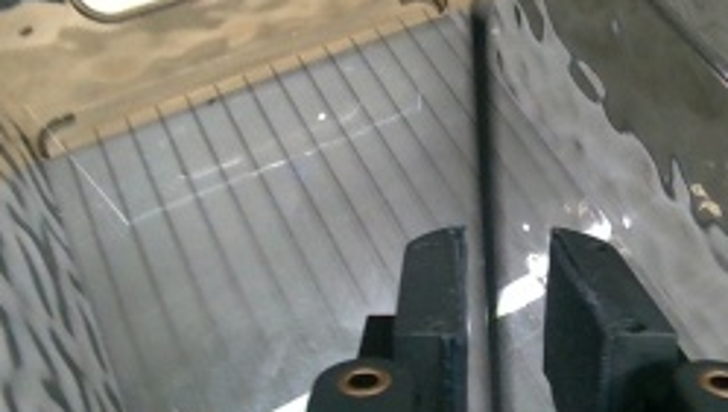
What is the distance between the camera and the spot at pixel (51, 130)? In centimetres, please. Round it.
approximately 22 centimetres
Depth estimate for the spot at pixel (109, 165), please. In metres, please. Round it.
approximately 0.22 metres
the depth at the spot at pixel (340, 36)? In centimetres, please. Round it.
approximately 24 centimetres
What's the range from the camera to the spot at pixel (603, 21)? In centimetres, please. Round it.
approximately 16 centimetres
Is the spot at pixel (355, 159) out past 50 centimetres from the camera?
no
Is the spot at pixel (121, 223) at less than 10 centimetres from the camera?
no
